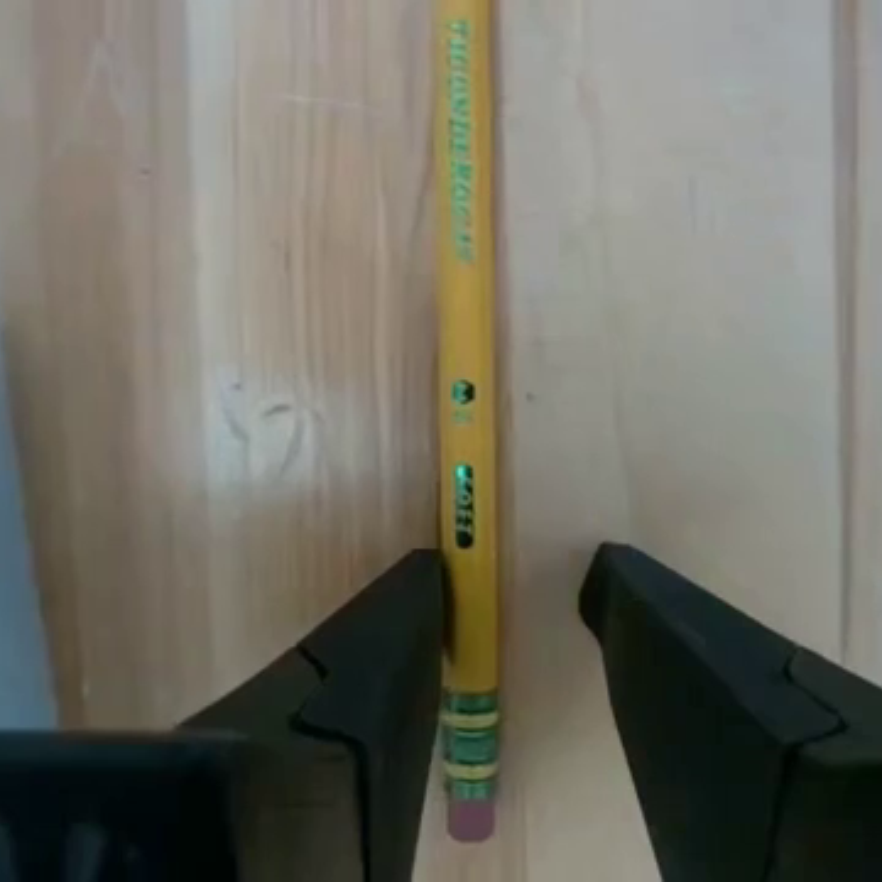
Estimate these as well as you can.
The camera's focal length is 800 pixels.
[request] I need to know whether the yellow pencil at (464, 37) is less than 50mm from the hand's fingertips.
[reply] no
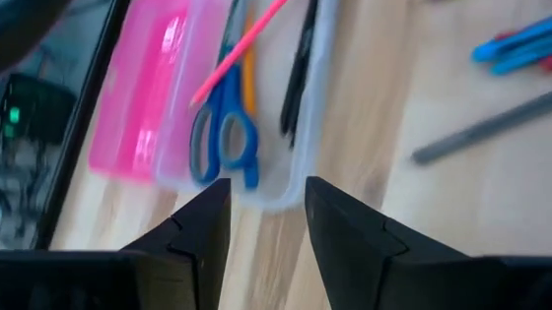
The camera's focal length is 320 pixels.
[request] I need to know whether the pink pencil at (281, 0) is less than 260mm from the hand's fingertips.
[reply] yes
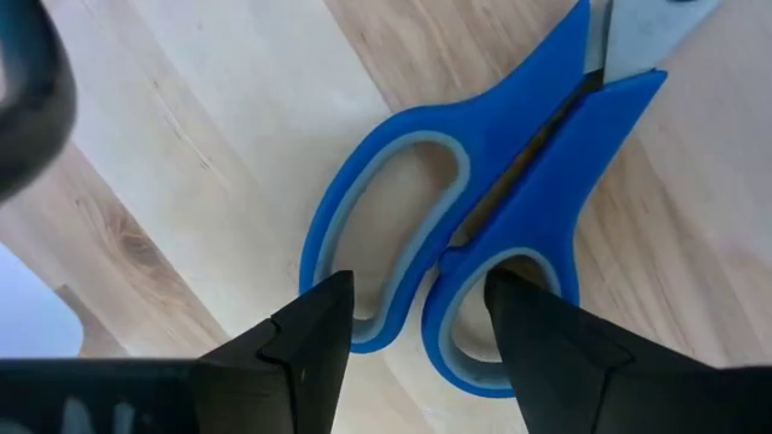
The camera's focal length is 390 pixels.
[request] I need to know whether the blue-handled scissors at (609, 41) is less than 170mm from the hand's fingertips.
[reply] yes
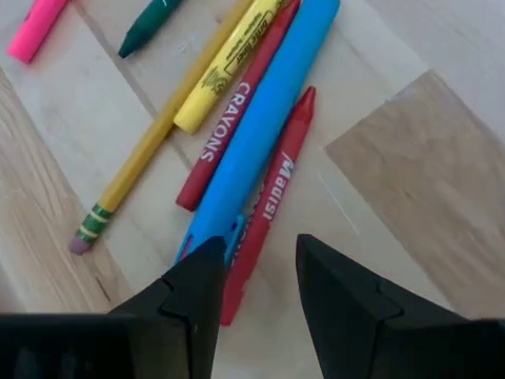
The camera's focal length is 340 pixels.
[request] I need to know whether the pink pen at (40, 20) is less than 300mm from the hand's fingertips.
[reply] yes
